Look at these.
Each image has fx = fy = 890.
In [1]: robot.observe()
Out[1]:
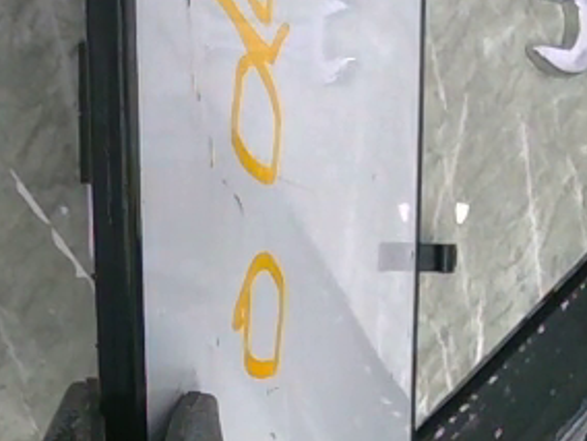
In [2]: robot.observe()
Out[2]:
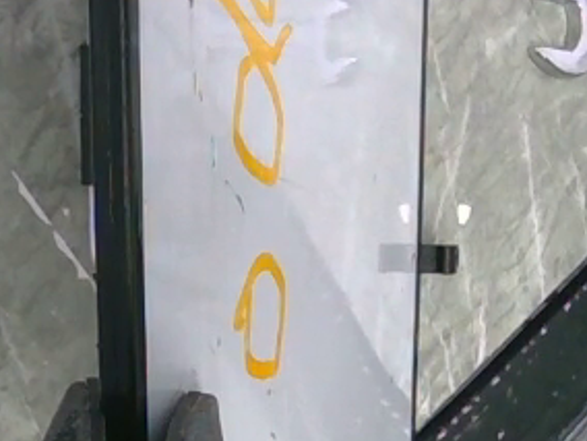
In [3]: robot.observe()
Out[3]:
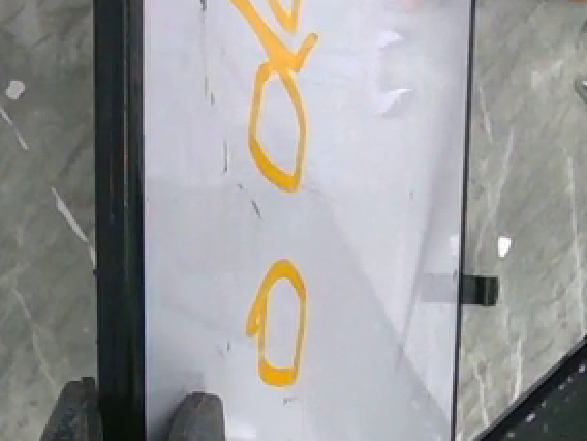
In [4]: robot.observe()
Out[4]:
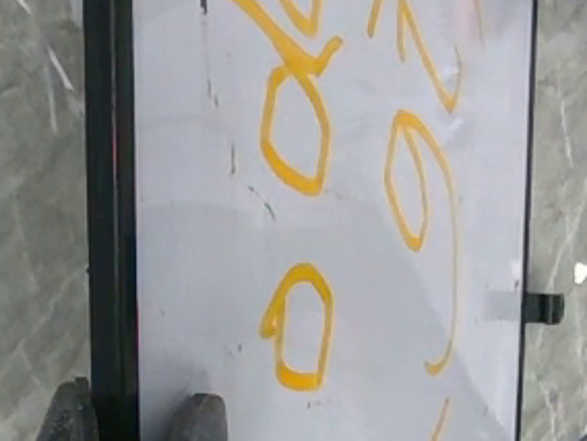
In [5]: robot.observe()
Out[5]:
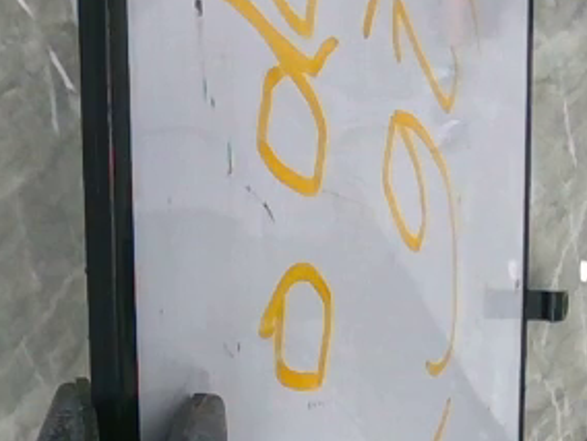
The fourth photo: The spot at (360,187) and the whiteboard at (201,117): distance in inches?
2.6 inches.
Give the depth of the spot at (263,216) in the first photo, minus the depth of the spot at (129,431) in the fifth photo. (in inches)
2.4 inches.
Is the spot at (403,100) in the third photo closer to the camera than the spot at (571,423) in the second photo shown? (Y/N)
Y.
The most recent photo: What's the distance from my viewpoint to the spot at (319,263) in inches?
7.5 inches.
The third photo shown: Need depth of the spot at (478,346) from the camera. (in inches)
17.3 inches.
